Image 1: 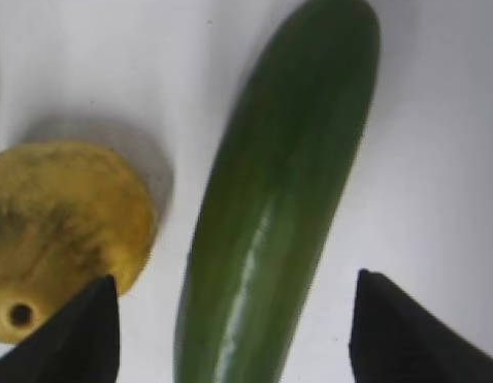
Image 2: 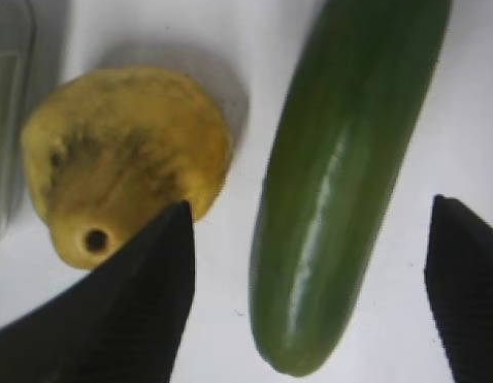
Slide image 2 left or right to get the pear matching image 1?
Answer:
left
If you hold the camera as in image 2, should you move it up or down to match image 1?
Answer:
up
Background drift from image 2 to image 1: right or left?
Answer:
left
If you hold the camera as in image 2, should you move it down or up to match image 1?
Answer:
up
